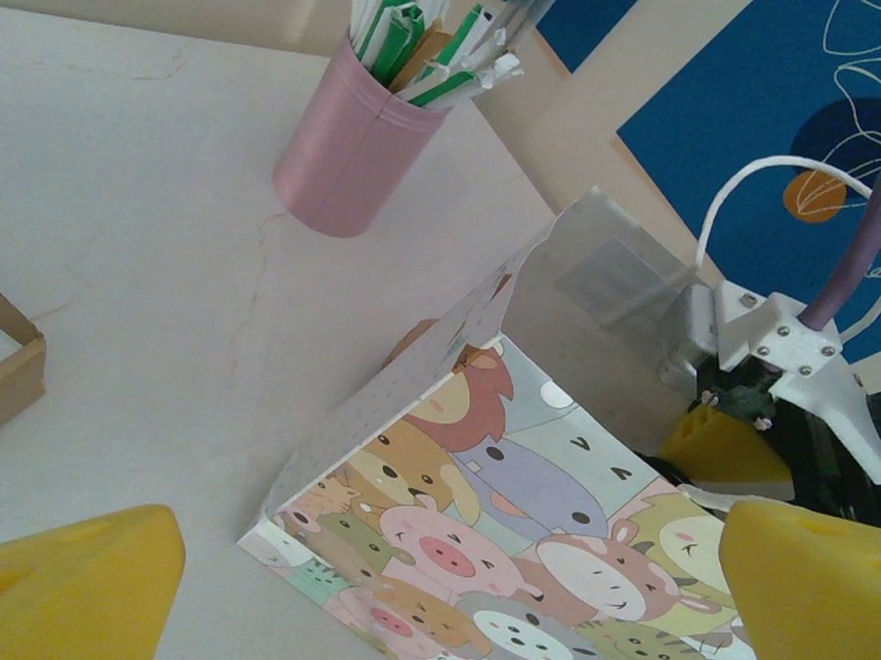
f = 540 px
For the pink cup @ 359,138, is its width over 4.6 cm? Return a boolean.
true
